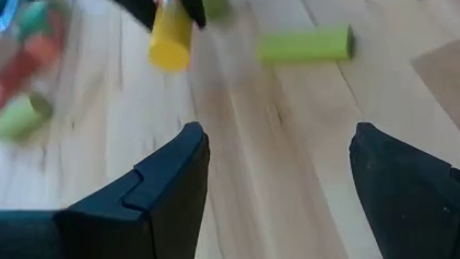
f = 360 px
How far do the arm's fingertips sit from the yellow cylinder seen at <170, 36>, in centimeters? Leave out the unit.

16.7

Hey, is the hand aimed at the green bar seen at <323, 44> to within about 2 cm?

No

